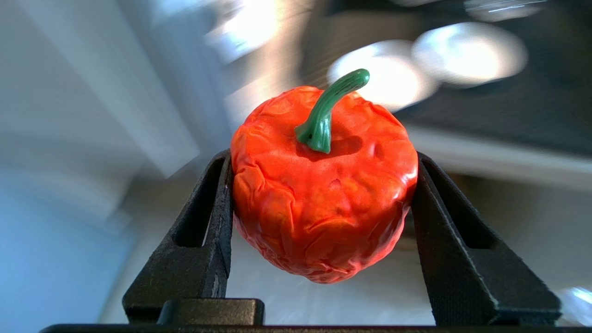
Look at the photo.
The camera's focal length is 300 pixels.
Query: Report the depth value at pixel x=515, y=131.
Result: About 0.332 meters
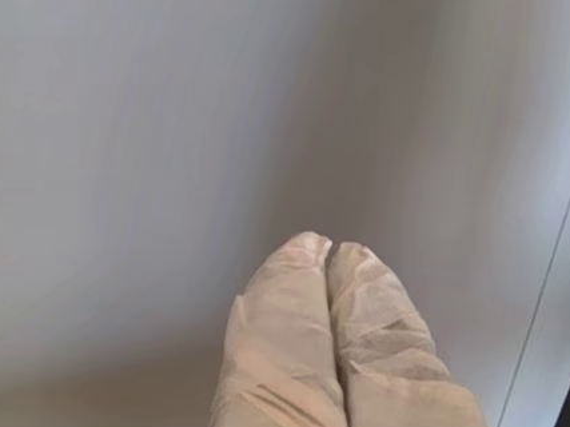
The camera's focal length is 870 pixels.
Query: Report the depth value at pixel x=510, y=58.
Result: About 0.523 meters
